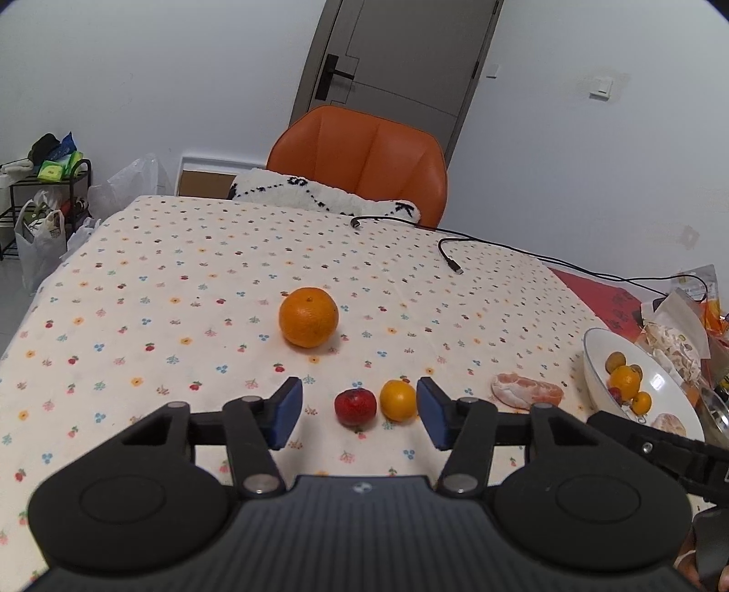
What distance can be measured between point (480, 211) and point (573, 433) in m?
1.582

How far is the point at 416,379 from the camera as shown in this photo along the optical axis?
9.62 inches

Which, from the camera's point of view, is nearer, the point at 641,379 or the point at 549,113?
the point at 641,379

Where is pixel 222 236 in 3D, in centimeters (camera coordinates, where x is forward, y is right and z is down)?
(34.5, -15.4, -7.5)

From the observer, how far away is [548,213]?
112.3 centimetres

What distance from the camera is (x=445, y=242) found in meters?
0.534

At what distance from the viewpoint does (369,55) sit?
1.309 m

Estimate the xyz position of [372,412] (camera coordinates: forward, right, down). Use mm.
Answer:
(190, 6, 63)

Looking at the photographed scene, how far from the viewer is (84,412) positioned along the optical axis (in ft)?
0.439

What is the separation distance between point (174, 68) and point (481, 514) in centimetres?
177.3

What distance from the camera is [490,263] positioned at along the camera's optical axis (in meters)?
0.520

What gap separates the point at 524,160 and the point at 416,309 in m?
1.260

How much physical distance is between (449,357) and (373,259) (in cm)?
16.4

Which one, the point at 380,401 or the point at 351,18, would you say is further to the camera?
the point at 351,18

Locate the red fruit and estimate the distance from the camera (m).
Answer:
(356, 406), 0.185 m

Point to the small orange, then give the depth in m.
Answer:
(397, 400), 0.199 m

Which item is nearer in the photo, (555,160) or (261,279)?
(261,279)

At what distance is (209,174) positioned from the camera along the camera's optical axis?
137.8 centimetres

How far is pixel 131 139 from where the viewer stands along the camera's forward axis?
3.991ft
